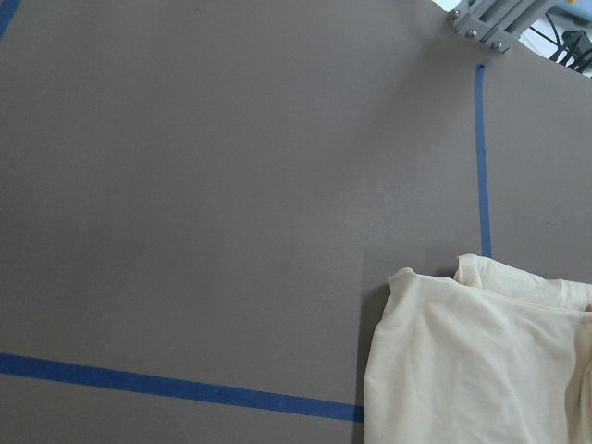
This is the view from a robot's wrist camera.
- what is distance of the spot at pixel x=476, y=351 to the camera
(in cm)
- 30.4 cm
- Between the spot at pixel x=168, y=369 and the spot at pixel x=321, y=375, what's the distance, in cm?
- 9.7 cm
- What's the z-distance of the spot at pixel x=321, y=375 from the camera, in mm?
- 282 mm
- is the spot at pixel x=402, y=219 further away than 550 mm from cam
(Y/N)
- N
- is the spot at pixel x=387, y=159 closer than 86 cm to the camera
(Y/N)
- Y
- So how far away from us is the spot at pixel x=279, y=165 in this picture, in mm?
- 323 mm
